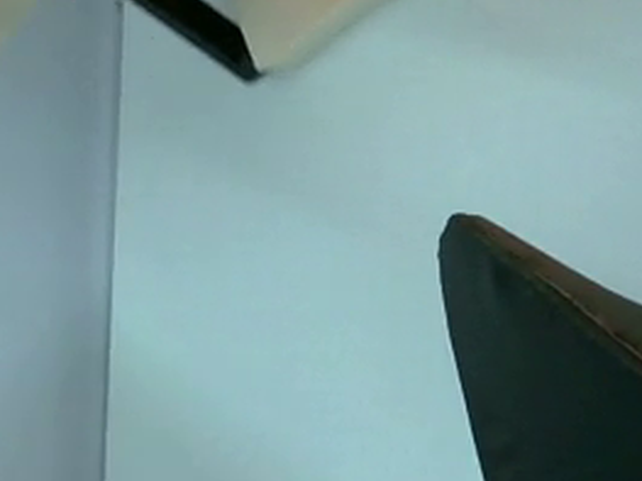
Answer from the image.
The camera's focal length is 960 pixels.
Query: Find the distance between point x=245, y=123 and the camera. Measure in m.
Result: about 0.572 m
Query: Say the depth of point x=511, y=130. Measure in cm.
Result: about 44.3 cm
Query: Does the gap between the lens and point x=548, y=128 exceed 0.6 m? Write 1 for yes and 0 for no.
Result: 0
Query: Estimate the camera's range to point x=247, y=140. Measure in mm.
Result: about 574 mm
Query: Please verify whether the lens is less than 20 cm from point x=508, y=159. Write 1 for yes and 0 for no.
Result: 0
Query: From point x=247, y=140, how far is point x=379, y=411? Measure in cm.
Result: about 17.1 cm
